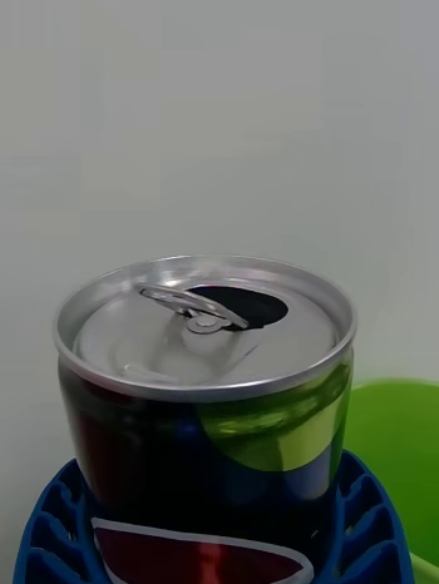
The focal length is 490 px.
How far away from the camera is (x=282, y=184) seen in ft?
0.827

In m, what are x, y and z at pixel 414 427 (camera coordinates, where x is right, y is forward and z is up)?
(0.138, 0.347, -0.096)

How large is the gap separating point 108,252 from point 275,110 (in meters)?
0.104

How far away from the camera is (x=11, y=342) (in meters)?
0.215

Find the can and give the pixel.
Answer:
(205, 441)

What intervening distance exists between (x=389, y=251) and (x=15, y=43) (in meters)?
0.230

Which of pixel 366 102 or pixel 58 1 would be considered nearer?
pixel 58 1

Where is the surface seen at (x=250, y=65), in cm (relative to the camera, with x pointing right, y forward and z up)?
(1.4, 22.2, 10.2)

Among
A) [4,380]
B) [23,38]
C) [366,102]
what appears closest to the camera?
[23,38]

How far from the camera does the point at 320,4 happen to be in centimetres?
22.7

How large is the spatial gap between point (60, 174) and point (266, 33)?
0.111m

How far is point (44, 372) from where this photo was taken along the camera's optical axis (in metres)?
0.226

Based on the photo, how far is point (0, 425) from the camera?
22.6cm

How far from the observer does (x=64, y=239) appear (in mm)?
210

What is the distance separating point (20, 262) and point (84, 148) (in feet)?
0.178

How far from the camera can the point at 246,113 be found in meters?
0.229

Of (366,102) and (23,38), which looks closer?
(23,38)

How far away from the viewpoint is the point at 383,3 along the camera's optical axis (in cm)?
24.2
